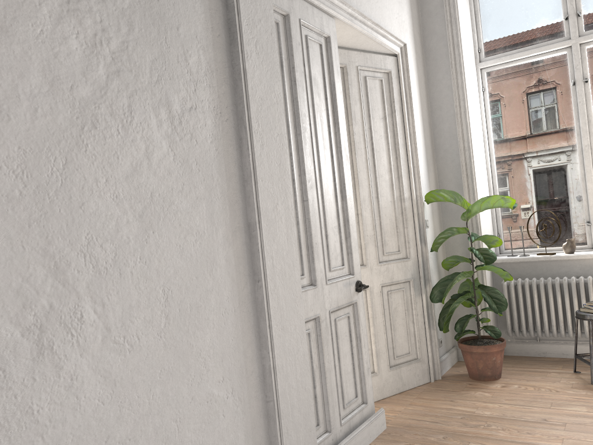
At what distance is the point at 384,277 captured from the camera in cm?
417

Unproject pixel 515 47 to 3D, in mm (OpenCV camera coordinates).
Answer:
(2139, -1758, 5026)

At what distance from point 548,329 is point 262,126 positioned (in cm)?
343

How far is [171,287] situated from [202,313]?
0.69 ft

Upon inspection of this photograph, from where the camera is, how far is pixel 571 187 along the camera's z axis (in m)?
4.82

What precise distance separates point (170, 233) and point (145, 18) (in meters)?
0.87

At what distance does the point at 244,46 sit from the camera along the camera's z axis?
260cm

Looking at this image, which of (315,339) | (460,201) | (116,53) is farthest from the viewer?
(460,201)

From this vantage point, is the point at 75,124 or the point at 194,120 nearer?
the point at 75,124

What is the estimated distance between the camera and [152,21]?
209cm

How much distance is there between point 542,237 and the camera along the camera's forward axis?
15.7ft

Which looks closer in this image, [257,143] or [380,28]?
[257,143]

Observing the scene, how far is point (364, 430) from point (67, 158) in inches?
96.4

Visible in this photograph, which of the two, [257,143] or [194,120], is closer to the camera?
[194,120]

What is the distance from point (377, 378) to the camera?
406cm

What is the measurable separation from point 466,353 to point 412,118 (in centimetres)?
205

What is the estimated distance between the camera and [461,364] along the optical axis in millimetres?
4824

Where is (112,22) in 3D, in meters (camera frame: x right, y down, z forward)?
(-0.69, -0.76, 1.92)

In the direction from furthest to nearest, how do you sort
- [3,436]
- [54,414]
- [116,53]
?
[116,53] > [54,414] > [3,436]

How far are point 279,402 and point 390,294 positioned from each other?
1.90 m

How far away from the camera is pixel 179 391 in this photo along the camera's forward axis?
6.67ft

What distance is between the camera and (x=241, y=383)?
2348 mm

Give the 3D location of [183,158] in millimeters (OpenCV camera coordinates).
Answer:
(-477, -288, 2165)
